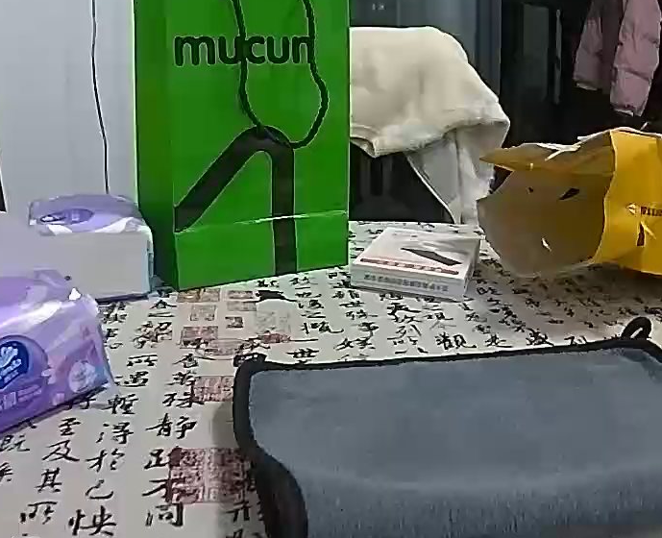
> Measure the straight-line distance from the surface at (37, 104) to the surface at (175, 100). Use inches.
~47.5 inches.
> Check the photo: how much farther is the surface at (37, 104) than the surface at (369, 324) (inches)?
~41.3 inches.
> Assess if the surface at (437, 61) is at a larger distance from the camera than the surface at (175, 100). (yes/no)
Yes.
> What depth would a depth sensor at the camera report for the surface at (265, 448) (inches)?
~13.1 inches.
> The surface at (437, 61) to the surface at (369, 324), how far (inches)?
~43.8 inches.
